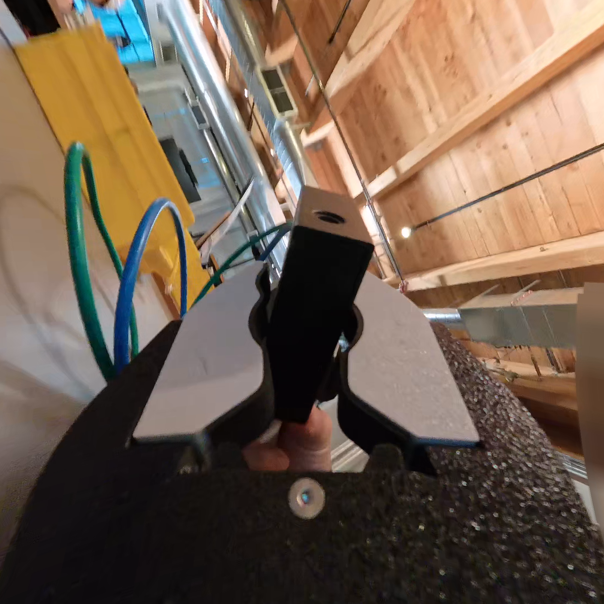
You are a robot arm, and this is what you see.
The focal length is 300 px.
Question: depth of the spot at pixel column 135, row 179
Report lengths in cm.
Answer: 36.8

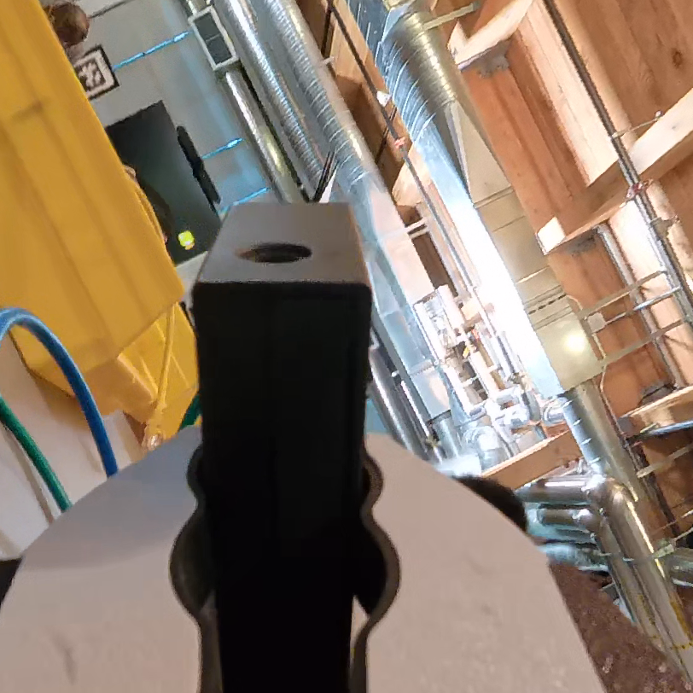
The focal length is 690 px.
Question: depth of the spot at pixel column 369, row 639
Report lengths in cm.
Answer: 7.5

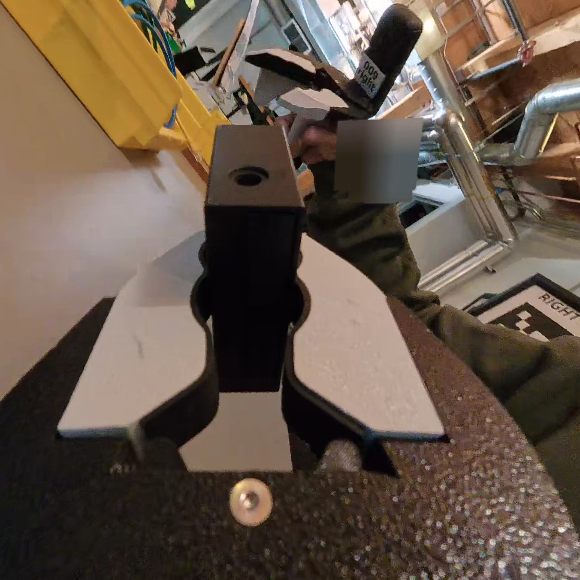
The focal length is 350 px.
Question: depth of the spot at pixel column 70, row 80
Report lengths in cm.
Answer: 34.2

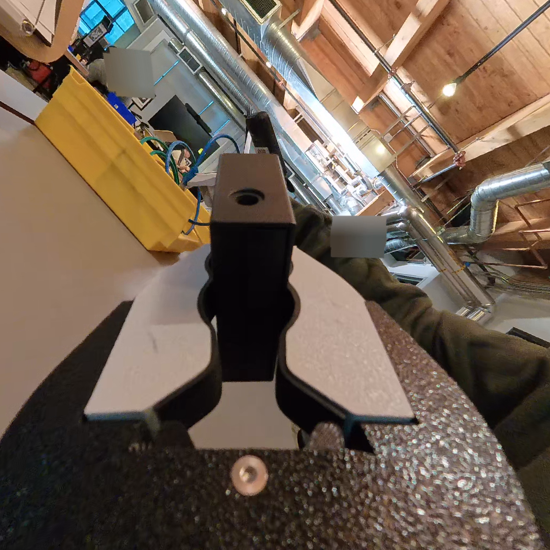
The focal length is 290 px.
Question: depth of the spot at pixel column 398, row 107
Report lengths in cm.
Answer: 400.6

